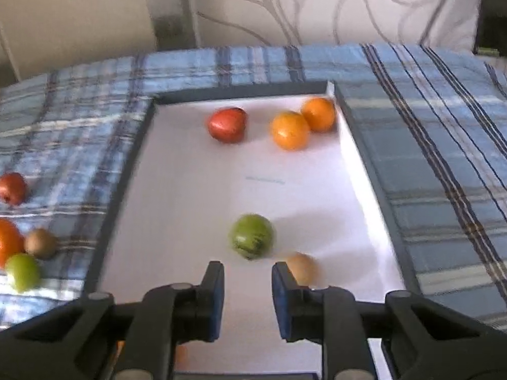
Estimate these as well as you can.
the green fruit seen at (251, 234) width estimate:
3 centimeters.
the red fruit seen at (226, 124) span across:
3 centimeters.
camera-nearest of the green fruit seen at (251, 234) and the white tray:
The green fruit.
